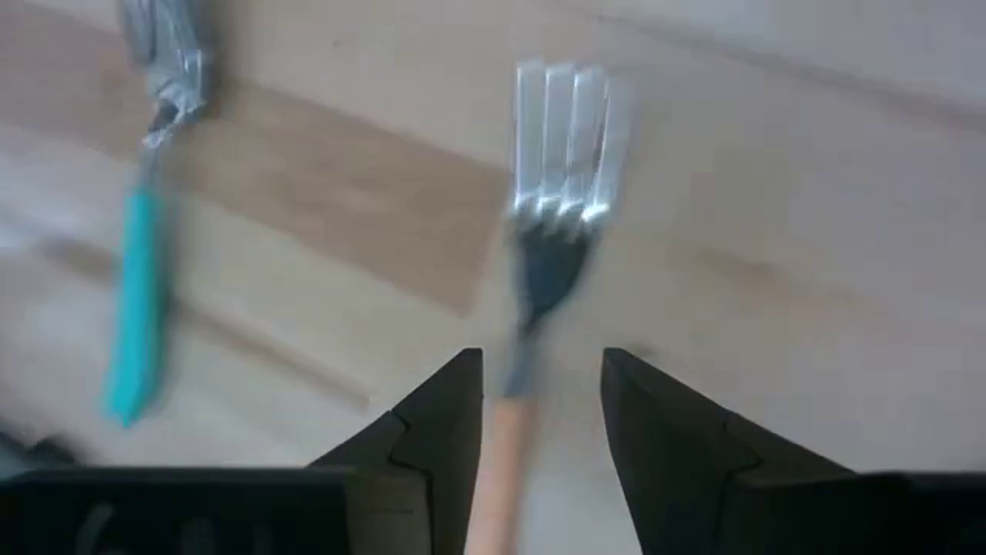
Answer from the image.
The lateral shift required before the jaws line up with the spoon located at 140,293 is 14.9 centimetres left.
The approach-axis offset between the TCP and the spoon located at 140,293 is 8.4 centimetres.
